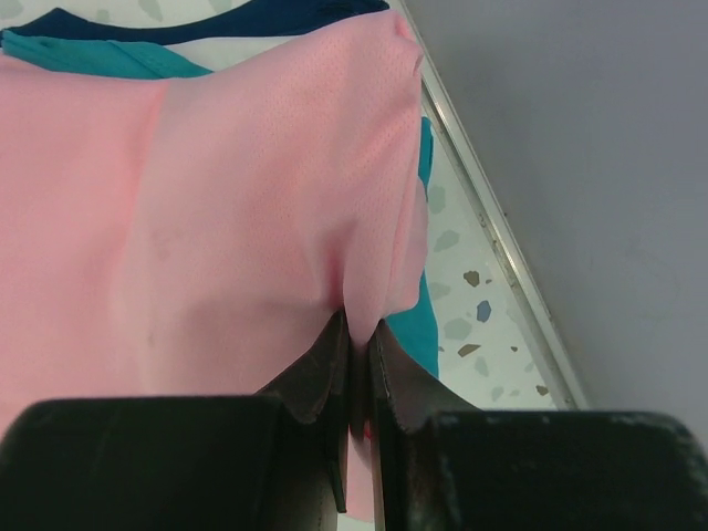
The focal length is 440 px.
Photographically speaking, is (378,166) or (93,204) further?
(93,204)

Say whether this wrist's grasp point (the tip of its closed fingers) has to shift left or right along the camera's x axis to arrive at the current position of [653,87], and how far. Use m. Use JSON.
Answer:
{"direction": "right", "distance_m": 0.134}

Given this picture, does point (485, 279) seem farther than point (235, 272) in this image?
Yes

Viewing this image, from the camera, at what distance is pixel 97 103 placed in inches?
6.78

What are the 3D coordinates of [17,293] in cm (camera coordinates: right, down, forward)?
(-14.2, 0.9, 17.6)

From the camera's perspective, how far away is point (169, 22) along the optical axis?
24.4 centimetres

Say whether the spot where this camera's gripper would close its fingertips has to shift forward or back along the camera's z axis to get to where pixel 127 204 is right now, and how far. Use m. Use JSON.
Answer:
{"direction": "forward", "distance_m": 0.022}

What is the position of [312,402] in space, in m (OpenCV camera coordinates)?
(-0.009, 0.023, 0.076)

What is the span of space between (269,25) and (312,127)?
0.531 feet

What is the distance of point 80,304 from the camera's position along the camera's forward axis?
175mm

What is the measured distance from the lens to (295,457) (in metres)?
0.046

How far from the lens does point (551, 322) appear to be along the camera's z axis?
1.178ft

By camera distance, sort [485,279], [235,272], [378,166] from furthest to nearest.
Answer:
[485,279] → [235,272] → [378,166]

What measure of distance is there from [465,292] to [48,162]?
0.251 m

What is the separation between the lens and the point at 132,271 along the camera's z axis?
0.168 m

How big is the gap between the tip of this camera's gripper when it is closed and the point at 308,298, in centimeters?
2.0

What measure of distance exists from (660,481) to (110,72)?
0.236m

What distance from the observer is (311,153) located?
138 mm

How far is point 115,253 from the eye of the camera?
0.564 feet

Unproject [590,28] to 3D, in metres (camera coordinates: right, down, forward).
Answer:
(0.110, -0.118, 0.207)

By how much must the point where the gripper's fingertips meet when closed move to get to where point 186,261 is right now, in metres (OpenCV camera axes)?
(-0.061, -0.022, 0.005)

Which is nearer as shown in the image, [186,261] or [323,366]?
[323,366]

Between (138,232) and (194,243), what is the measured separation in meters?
0.029

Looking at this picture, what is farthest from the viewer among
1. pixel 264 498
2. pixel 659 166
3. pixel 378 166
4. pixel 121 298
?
pixel 659 166

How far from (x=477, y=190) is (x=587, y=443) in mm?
314

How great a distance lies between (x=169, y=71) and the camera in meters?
0.198

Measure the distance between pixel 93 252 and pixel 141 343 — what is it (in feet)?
0.137
